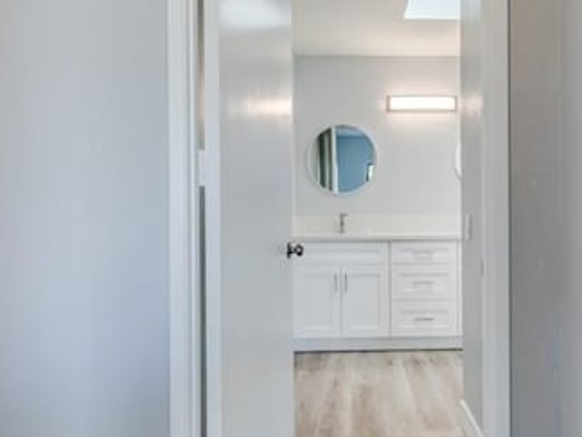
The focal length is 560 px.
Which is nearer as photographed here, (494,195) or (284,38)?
(494,195)

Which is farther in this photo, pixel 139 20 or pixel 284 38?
pixel 284 38

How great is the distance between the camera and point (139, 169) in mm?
1556

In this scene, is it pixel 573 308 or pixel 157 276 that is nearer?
pixel 573 308

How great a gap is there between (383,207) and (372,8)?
5.79 ft

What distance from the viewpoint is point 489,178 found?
144 cm

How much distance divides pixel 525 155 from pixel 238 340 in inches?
38.5

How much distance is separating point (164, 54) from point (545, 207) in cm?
108

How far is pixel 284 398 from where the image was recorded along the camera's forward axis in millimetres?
2268

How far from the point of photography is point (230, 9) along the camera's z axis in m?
1.66

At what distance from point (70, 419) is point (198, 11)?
1122mm

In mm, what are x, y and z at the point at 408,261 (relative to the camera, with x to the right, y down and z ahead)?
(900, 327, 4205)

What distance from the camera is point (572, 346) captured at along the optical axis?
133cm

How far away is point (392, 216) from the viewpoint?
15.6 ft

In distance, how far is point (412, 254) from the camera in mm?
4202

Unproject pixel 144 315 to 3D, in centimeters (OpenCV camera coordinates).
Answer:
(-37, 25, 156)

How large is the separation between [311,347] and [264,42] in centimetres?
289

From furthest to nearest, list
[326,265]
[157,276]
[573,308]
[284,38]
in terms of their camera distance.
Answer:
[326,265] > [284,38] > [157,276] > [573,308]

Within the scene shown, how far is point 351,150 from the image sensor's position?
15.8 ft

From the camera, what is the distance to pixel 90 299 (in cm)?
158

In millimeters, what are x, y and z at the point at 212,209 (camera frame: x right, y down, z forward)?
(-200, -25, 1579)

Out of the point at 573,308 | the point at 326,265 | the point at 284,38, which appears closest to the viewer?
the point at 573,308

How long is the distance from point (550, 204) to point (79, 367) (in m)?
1.31
